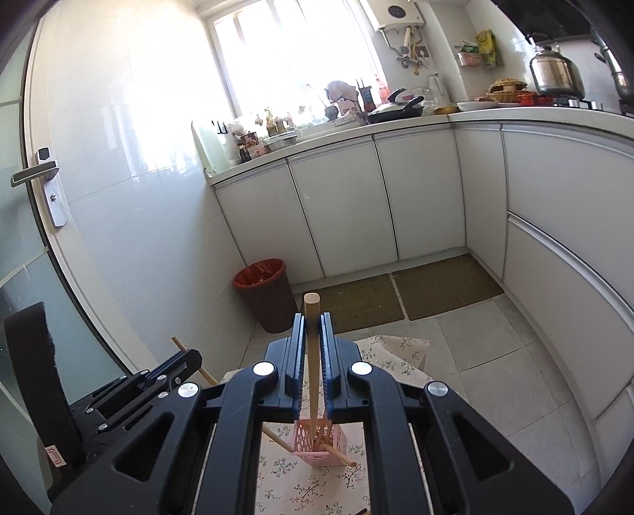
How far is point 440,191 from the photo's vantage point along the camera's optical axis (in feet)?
3.427

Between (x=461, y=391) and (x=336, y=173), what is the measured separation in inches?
39.74

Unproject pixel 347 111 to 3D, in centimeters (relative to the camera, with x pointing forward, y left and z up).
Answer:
(132.6, -21.6, 94.9)

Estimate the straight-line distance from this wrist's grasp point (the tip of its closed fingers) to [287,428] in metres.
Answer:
0.466

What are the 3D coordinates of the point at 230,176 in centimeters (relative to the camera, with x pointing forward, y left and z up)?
(108.0, 39.8, 41.2)

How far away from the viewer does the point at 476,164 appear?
0.810 meters

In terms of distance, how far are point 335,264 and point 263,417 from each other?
4.039 ft

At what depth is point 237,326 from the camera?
3.586ft

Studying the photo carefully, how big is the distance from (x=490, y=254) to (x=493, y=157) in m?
0.449

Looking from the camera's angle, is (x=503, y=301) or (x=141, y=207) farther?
(x=503, y=301)

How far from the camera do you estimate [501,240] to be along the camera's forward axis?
77.3cm

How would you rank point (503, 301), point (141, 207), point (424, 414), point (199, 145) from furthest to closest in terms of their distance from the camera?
point (199, 145), point (503, 301), point (141, 207), point (424, 414)

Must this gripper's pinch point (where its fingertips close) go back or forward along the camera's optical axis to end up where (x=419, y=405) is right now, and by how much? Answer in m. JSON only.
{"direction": "back", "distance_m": 0.065}

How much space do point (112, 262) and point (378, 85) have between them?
1743 millimetres

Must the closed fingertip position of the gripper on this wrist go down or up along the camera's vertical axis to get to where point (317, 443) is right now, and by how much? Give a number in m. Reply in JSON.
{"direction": "down", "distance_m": 0.290}

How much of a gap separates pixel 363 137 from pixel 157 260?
962mm

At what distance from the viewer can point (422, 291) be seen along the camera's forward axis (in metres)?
1.103

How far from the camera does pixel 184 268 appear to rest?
833 millimetres

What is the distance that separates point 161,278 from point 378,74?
1.736 m

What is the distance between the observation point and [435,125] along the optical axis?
0.898m

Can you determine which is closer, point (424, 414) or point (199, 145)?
point (424, 414)

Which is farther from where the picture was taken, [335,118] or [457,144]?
[335,118]

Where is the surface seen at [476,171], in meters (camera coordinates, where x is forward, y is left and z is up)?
(0.830, -0.704, 0.390)

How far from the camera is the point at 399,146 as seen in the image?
96.9 cm

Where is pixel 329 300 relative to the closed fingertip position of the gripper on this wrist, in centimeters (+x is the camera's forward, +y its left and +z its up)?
(115.2, -8.3, -16.8)

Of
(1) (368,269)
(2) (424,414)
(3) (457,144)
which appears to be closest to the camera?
(2) (424,414)

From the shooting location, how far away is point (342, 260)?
127.4cm
